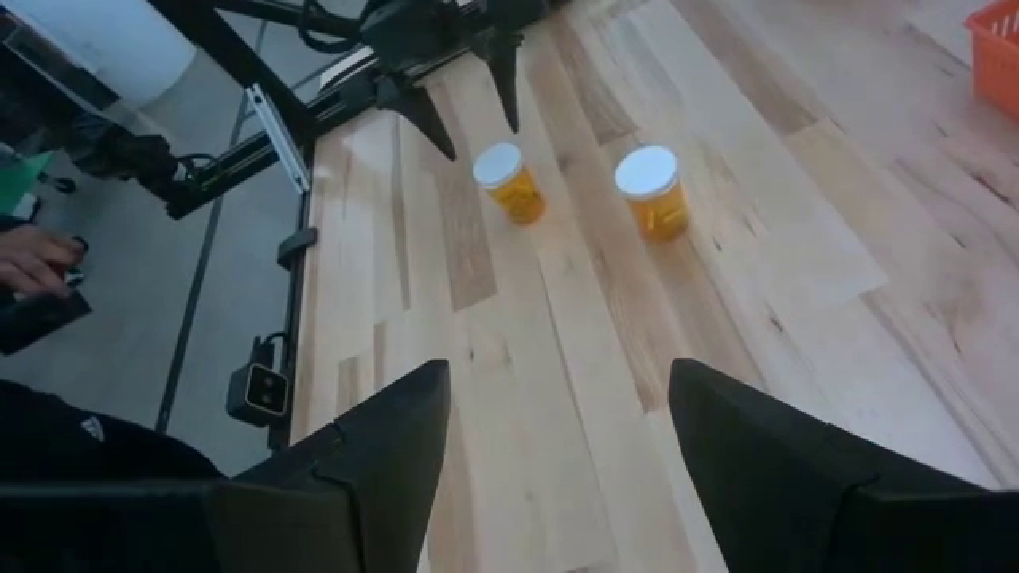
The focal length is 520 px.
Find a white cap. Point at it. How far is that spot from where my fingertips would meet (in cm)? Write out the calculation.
Where the fingertips would meet: at (561, 378), depth: about 10.9 cm
White cap: at (648, 167), depth: about 37.1 cm
Forward = object depth - fingertip depth = 37.1 - 10.9 = 26.2 cm
Right of the fingertips: about 8.9 cm
Down from the fingertips: about -10.6 cm
Straight-line distance = sqrt(forward^2 + right^2 + down^2) = sqrt(26.2^2 + 8.9^2 + (-10.6)^2) = 29.6 cm
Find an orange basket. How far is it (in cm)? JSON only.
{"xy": [992, 24], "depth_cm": 33.3}
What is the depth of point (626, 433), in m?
0.349
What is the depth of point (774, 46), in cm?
46.4
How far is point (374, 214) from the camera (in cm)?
60.1
